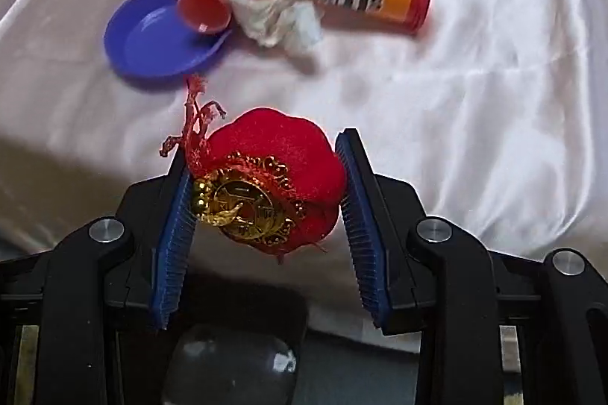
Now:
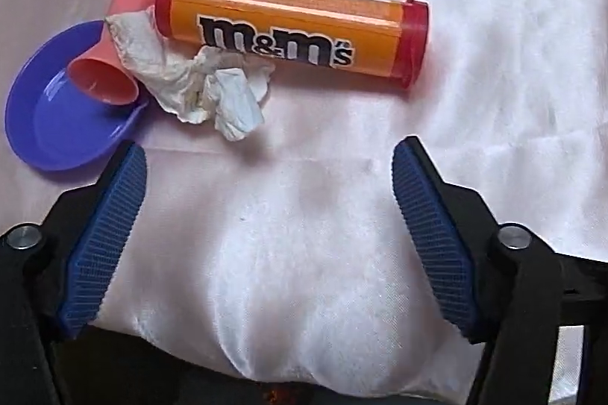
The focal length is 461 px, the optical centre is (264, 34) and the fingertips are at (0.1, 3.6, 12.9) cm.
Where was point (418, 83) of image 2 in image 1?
[423, 28]
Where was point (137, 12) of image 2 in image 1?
out of view
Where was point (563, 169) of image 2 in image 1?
[523, 88]
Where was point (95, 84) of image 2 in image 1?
[195, 15]
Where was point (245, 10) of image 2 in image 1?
out of view
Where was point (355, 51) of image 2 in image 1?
[384, 0]
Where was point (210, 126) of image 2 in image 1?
[279, 48]
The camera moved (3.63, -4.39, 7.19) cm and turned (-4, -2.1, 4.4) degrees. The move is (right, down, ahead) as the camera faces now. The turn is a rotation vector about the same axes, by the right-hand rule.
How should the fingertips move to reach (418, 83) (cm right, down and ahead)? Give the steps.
Same point in image 1: (423, 28)
Lens distortion: small
Corrected for the turn = (423, 28) rotated by (4, 2.1, -4.4) degrees = (441, -18)
Parallax in y = -18 − 83 = -101 px
Pixels from centre = -18 − 34 = -52 px
Depth = (focal length × move down − pixels from centre × move ahead) / parallax = (461 × (-4.39) − (-52) × 7.19) / (-101) = (-2023.79 − (-373.88)) / (-101) = -1649.91 / (-101) = 16.3 cm
Right of the camera ≈ 5.7 cm
Down from the camera ≈ 1.8 cm
From the fingertips = (right, down, depth) − fingertips = (5.7, 1.8, 16.3) − (0.1, 3.6, 12.9) = (5.6, -1.8, 3.4) cm
Between the fingers? no
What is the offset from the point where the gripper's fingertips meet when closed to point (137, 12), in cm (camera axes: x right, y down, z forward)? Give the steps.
Same point in image 1: out of view, so can't triangulate
Depth ≈ 16.9 cm
Right of the camera = (x − centre x) × depth / focal length = (137 − 264) × 16.9 / 461 = -4.7 cm
Down from the camera = (y − centre y) × depth / focal length = (12 − 34) × 16.9 / 461 = -0.8 cm
From the fingertips = (right, down, depth) − fingertips = (-4.7, -0.8, 16.9) − (0.1, 3.6, 12.9) = (-4.8, -4.4, 4.0) cm
Between the fingers? no
